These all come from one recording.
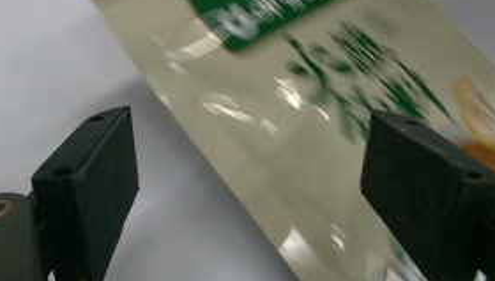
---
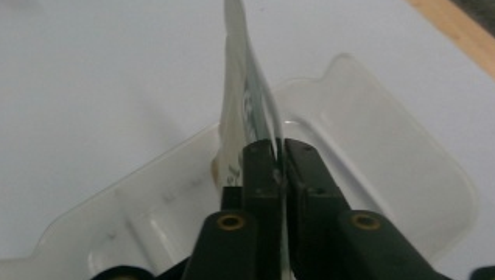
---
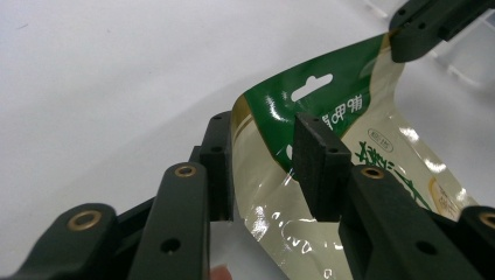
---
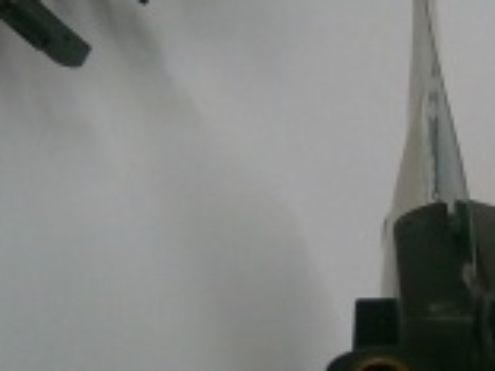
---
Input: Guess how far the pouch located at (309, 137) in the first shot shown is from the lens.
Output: 0.143 m
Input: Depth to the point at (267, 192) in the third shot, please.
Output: 0.118 m
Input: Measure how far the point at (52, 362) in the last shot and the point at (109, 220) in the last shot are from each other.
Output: 0.080 m
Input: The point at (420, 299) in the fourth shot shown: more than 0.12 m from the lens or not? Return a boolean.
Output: False
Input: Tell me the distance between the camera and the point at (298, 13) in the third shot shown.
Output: 0.246 m
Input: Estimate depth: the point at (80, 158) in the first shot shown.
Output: 0.075 m
